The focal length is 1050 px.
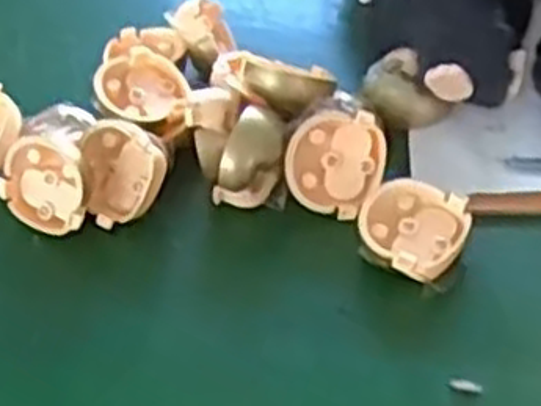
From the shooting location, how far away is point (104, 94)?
0.538 m

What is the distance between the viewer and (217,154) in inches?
20.02

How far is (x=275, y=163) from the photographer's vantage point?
1.680ft

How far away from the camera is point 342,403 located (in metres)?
0.448

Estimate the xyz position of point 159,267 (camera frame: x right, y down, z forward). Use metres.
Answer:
(-0.055, 0.032, 0.515)

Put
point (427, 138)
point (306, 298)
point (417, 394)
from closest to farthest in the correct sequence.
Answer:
point (417, 394) → point (306, 298) → point (427, 138)

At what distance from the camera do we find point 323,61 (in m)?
0.624

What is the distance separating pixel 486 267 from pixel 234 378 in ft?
0.418

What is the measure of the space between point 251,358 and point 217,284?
5.0 centimetres

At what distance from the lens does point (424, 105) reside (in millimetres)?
557

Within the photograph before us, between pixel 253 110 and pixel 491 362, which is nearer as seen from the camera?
pixel 491 362

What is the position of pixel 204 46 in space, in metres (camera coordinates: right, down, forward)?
(-0.036, -0.085, 0.573)

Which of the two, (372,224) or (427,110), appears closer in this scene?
(372,224)

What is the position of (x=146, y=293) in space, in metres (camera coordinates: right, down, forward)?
(-0.059, 0.044, 0.502)

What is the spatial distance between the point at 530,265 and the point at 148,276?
0.586 feet

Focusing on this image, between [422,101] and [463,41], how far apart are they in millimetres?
43

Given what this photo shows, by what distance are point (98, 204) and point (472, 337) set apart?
0.624 ft

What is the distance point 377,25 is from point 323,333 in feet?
0.637

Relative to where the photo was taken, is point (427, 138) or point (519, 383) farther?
point (427, 138)

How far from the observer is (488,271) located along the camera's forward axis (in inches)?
19.26

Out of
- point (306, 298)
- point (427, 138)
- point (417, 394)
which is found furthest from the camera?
point (427, 138)

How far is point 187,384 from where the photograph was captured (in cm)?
46.0

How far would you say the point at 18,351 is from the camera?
18.86 inches
